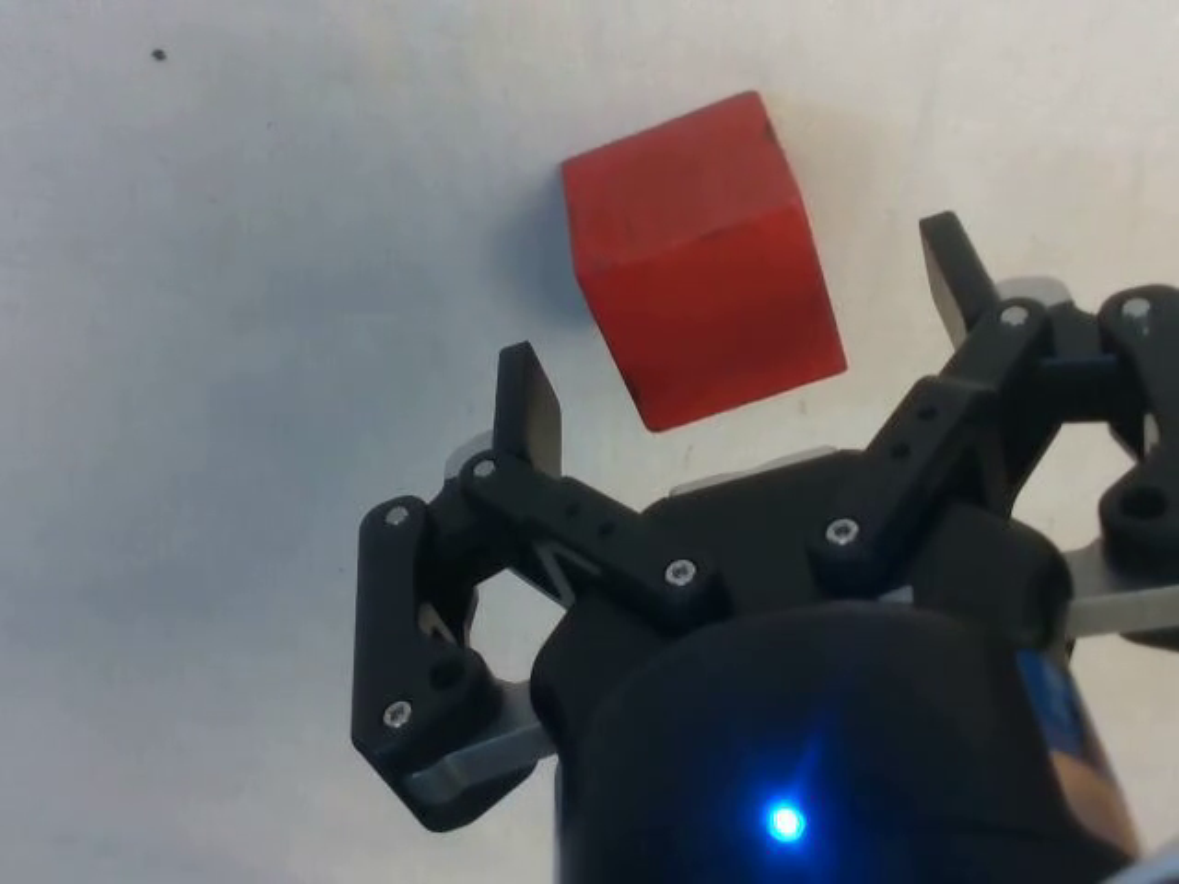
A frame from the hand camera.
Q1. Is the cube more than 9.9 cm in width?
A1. no

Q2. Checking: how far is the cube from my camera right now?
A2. I'd say 23.1 cm.

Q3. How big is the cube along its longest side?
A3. That's around 6.8 cm.

